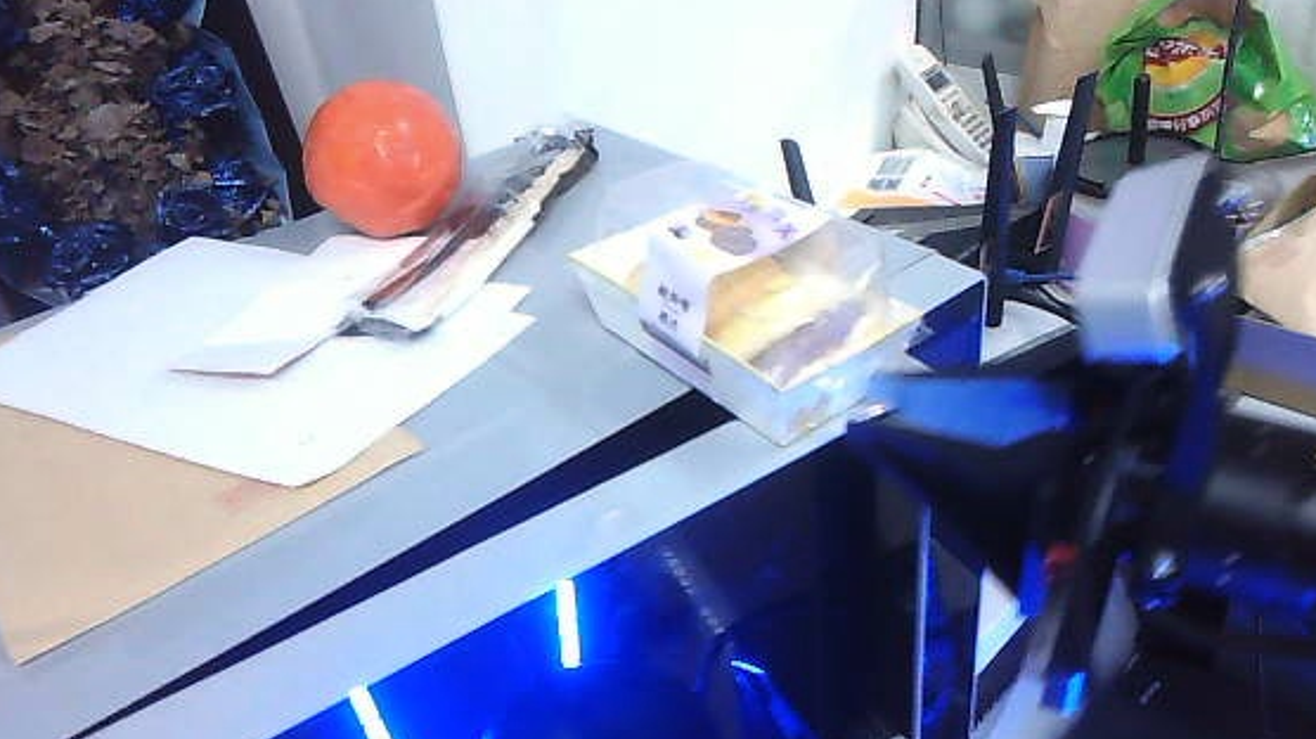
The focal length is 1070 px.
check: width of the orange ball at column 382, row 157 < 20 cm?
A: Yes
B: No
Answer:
A
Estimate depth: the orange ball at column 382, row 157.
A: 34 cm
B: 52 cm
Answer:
B
